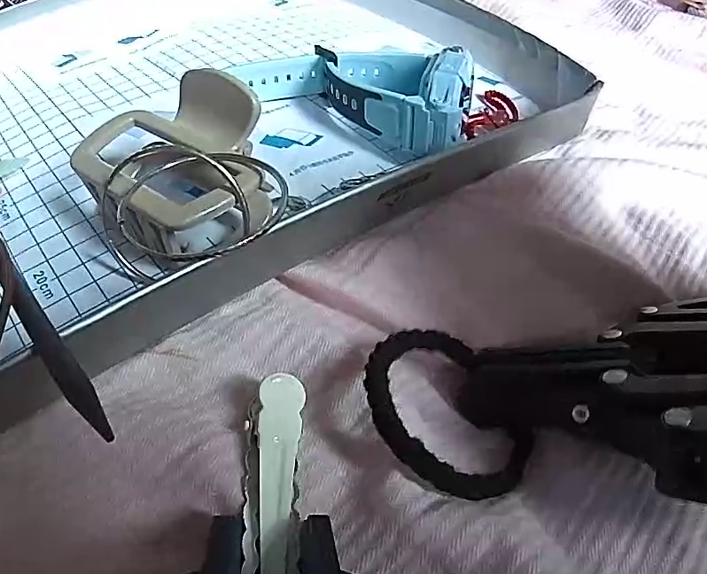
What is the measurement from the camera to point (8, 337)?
13.8cm

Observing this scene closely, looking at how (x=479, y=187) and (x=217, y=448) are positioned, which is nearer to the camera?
(x=217, y=448)

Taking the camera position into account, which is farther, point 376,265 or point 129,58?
point 129,58

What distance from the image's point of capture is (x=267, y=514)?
0.11 meters

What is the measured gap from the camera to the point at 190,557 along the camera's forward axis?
104 mm

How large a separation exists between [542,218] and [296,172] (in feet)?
0.31

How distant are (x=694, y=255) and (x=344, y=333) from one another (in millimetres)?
161

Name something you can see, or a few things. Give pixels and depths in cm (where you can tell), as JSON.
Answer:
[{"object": "hair tie", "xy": [404, 417]}, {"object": "pale hair clip", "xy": [277, 470], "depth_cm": 11.8}, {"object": "grey tray", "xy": [174, 320], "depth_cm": 14.0}, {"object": "dark stick", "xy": [32, 302], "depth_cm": 10.4}, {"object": "blue watch", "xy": [404, 89]}]

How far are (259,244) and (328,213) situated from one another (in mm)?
23

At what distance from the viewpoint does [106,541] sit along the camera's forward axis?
10.3 cm

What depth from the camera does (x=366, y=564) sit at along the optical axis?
0.340 feet

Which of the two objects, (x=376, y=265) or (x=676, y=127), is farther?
(x=676, y=127)

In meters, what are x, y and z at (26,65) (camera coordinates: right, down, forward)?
(-0.176, -0.137, 0.252)

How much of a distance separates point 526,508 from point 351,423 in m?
0.05

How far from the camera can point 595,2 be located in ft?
1.41

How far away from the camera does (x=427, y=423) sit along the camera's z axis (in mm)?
137

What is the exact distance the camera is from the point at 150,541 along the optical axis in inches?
4.13

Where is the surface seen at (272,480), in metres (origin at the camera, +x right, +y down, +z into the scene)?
(-0.018, 0.043, 0.116)
